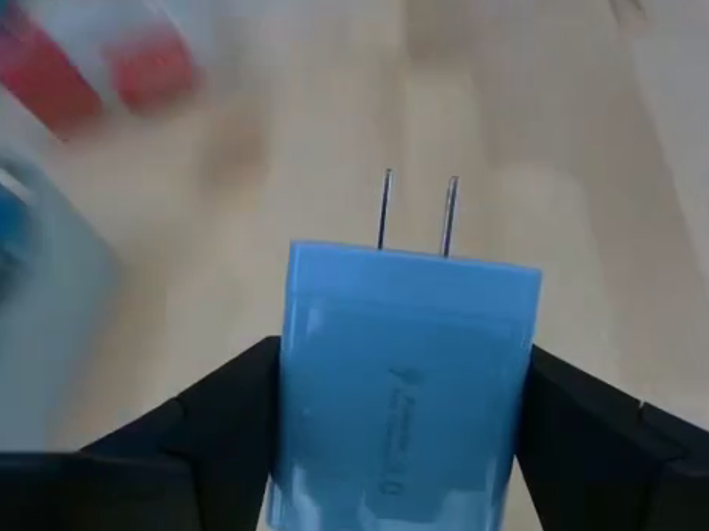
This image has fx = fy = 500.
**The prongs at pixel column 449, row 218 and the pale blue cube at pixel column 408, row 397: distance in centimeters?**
Best guess: 19.6 cm.

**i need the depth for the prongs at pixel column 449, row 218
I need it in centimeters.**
Somewhere near 27.5 cm.

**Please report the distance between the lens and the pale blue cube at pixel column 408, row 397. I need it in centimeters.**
Maybe 9.0 cm.

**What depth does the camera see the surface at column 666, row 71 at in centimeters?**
30.7 cm from the camera.

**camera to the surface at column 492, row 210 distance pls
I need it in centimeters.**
Looks like 28.0 cm.

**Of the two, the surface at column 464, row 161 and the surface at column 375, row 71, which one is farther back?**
The surface at column 375, row 71 is the farther one.

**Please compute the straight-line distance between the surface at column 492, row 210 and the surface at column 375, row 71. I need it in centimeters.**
Somewhere around 14.3 cm.

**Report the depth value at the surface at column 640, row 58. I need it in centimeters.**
Approximately 31.5 cm.

